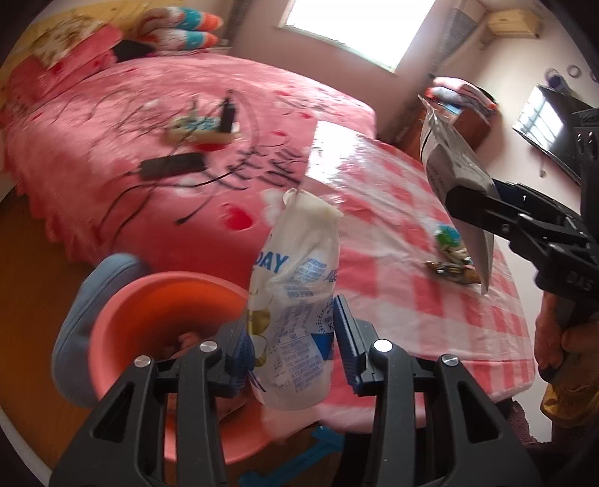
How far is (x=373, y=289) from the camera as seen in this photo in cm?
23.0

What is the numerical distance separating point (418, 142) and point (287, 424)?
220.7 cm

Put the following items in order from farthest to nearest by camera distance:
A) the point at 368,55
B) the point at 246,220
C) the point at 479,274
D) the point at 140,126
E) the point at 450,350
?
the point at 368,55 > the point at 140,126 > the point at 246,220 > the point at 450,350 > the point at 479,274

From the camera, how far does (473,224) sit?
0.10 meters

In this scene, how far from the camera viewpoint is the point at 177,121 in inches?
17.94

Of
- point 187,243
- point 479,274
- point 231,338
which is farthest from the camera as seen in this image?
point 187,243

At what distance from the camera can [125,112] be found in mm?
464

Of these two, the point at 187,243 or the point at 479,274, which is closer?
the point at 479,274

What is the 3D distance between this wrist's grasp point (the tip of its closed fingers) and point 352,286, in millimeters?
109

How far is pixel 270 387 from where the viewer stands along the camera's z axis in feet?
0.26

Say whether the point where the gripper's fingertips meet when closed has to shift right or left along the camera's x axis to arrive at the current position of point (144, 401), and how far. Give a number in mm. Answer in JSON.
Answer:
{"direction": "left", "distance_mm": 44}

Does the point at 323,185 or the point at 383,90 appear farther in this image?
the point at 383,90

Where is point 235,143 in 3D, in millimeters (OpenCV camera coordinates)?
(-146, -243, 502)

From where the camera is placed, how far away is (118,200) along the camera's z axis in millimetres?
307

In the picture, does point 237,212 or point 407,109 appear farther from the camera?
point 407,109

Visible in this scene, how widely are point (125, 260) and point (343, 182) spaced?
0.35 metres

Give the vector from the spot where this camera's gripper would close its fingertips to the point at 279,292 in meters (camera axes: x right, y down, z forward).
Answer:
(-0.006, -0.018, -0.051)

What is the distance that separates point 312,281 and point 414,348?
18.8 cm

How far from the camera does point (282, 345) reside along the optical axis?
0.08 metres

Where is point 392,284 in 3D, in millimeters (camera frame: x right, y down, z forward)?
(110, 46, 243)

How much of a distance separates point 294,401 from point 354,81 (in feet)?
9.36

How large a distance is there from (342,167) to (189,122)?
393 millimetres

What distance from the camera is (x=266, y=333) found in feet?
0.26

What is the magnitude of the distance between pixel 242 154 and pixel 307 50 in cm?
249.9

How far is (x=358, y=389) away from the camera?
0.06 m

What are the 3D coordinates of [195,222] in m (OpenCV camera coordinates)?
(-0.147, -0.033, 0.314)

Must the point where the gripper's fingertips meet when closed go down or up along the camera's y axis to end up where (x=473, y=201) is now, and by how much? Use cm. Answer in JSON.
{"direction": "up", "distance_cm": 5.8}
